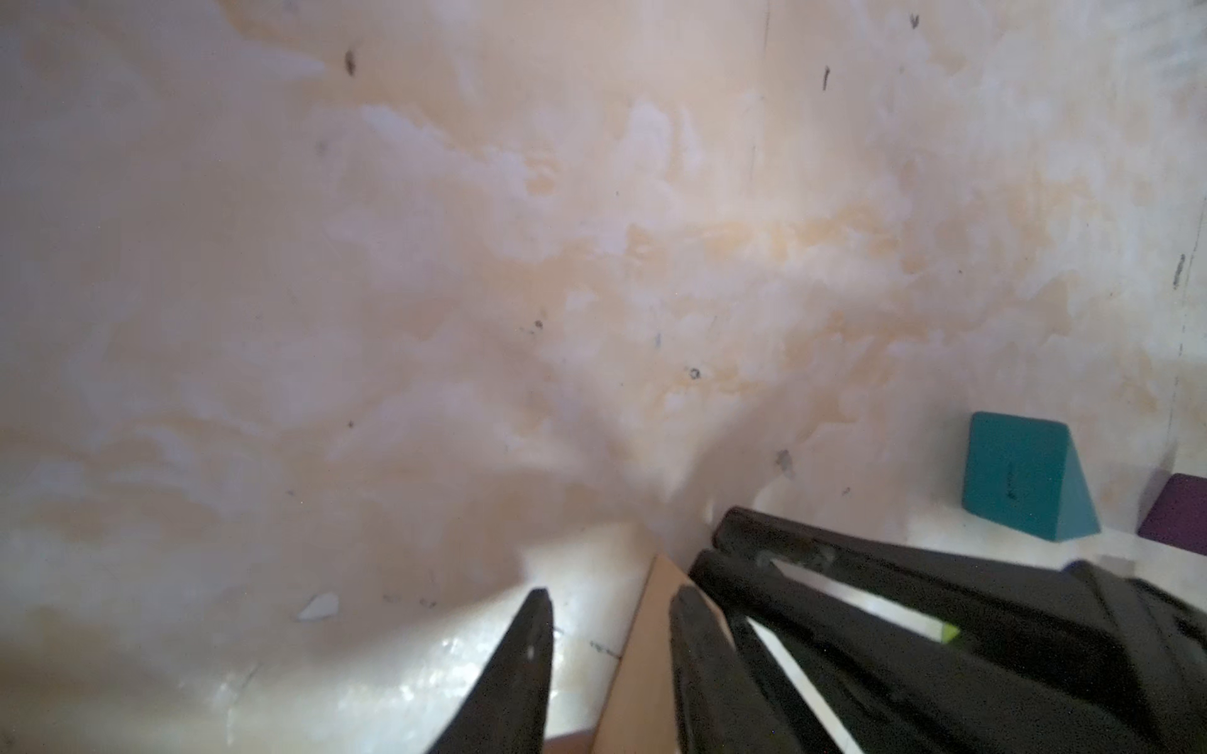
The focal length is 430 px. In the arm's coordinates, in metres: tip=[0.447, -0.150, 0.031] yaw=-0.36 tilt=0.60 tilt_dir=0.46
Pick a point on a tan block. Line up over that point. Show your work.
Tan block: at (643, 666)
Where the gripper would land: (582, 575)
Gap right in the image ≈ 0.012 m
Gap up in the image ≈ -0.021 m
Image right, in the arm's axes = (cos(yaw), sin(yaw)) = (cos(-0.36), sin(-0.36)) = (0.936, -0.352)
Image up, in the arm's axes = (-sin(yaw), cos(yaw)) = (0.352, 0.936)
Move = gap right × image right + gap up × image up = 0.012 × (0.936, -0.352) + (-0.021) × (0.352, 0.936) = (0.004, -0.024) m
New position = tip + move = (0.447, -0.150) + (0.004, -0.024) = (0.451, -0.174) m
Distance to move = √(0.004² + (-0.024)²) = 0.024 m
Lined up already (within 0.02 m)? 0.024 ≥ 0.02, so no
